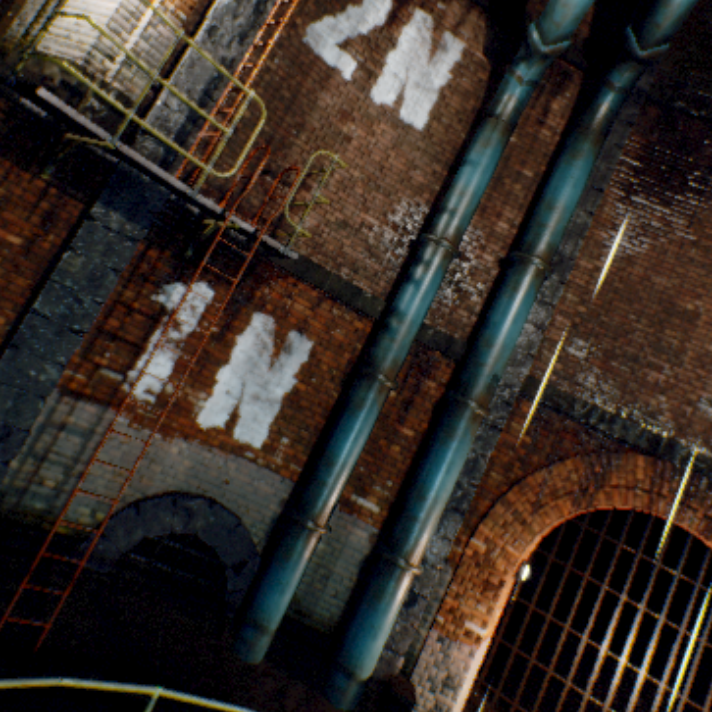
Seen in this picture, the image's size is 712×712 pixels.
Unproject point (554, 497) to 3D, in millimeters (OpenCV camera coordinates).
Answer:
(2692, 1841, 8895)

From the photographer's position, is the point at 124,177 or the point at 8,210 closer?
the point at 8,210

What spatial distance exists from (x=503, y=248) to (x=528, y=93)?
2.27 meters

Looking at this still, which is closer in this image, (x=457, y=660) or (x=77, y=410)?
(x=77, y=410)

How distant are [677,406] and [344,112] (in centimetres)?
608

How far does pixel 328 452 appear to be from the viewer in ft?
27.4

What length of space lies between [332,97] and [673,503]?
703 cm

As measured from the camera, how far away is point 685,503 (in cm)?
847

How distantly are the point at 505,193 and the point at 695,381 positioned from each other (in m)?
3.68

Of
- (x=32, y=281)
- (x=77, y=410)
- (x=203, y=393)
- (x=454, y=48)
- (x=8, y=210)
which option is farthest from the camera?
(x=454, y=48)

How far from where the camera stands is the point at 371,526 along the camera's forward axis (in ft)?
29.5

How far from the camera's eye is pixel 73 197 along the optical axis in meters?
6.74

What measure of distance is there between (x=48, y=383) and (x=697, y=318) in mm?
8383

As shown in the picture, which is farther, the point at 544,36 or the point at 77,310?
the point at 544,36

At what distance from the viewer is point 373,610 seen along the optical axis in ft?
27.5

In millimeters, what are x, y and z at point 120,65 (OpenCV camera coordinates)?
(-2570, -3170, 6458)

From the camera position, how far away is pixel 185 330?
797 cm

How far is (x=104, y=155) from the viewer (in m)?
6.71

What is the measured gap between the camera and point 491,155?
8493 mm

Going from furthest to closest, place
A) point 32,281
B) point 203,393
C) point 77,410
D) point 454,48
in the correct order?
point 454,48 > point 203,393 > point 77,410 > point 32,281

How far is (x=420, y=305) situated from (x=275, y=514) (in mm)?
3370

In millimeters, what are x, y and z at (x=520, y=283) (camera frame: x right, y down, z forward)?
(2268, -1028, 8533)

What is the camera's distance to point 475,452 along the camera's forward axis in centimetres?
886
